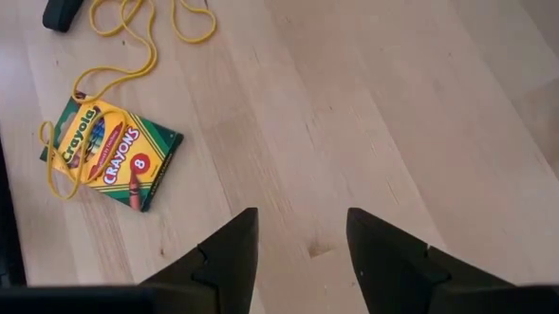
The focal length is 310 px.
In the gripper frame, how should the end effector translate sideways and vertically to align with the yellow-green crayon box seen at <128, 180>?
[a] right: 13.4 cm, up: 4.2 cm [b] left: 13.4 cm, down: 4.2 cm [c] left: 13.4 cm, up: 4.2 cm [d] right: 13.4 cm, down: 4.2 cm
b
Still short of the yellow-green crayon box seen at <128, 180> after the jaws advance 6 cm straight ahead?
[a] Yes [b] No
a
